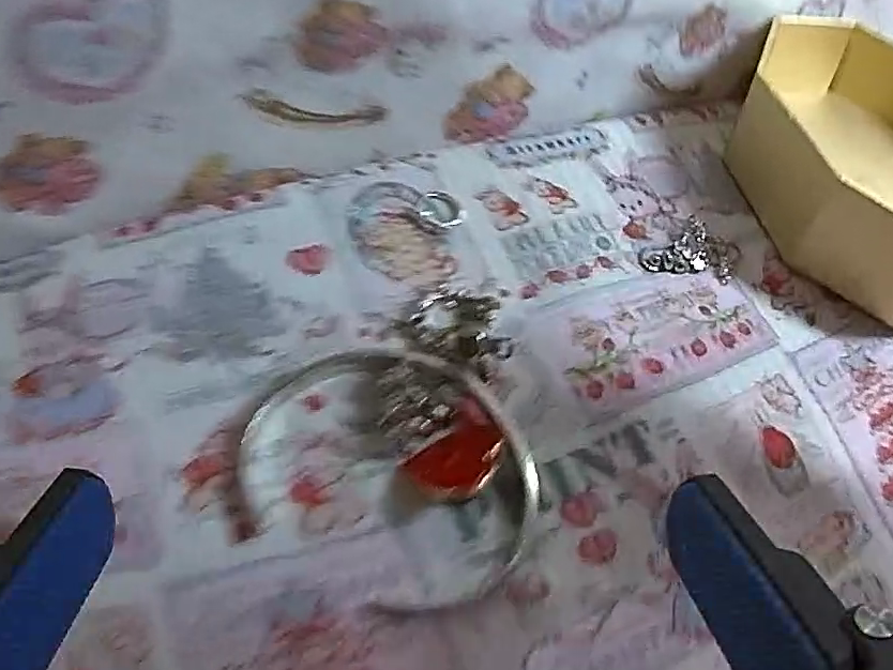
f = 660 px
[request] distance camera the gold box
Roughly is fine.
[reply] It's roughly 0.22 m from the lens.
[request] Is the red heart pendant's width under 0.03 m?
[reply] Yes
